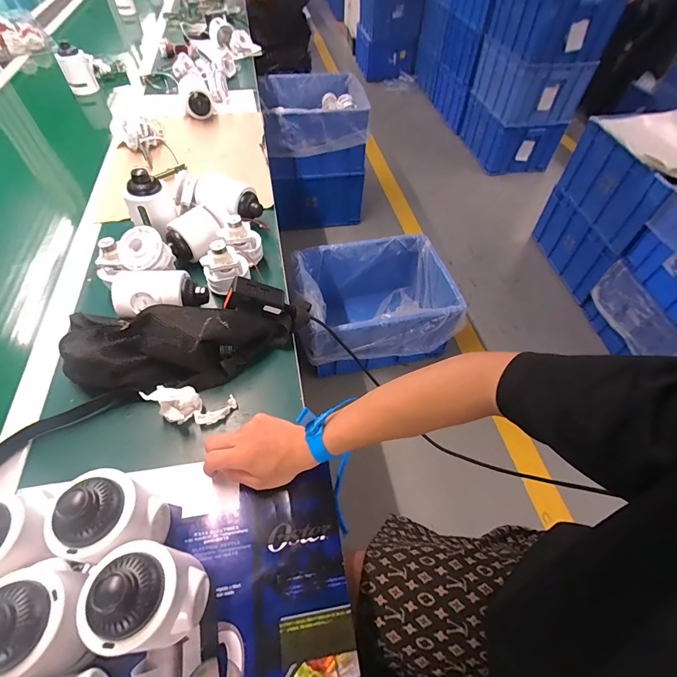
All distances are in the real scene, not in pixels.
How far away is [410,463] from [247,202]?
0.885 metres

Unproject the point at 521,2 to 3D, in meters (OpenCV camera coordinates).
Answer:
(0.723, -1.324, 1.422)

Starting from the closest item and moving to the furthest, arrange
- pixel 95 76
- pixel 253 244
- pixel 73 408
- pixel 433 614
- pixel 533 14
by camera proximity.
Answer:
pixel 433 614, pixel 73 408, pixel 253 244, pixel 95 76, pixel 533 14

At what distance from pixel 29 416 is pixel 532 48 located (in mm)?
2009

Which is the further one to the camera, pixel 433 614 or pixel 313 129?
pixel 313 129

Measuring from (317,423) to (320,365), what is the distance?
91.8 cm

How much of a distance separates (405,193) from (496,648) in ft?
7.012

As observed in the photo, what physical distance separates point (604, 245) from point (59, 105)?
81.55 inches

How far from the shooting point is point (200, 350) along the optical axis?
1.595 feet

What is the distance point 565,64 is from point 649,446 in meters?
1.804

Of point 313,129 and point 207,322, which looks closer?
point 207,322

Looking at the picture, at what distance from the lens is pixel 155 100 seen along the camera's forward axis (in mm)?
1030

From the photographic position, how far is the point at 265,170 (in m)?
0.837

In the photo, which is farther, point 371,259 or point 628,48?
point 628,48

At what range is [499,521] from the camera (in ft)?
3.300

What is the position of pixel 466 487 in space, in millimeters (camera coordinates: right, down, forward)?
(373, 434, 1051)

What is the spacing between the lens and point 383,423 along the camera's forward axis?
36.1 cm

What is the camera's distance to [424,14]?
2134mm

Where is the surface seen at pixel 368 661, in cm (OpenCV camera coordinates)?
(3.4, 37.0, 41.3)

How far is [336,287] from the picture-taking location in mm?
1540

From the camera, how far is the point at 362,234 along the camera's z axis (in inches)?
76.37

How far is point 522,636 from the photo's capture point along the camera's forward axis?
391 millimetres

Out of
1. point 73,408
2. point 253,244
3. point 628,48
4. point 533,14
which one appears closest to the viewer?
point 73,408
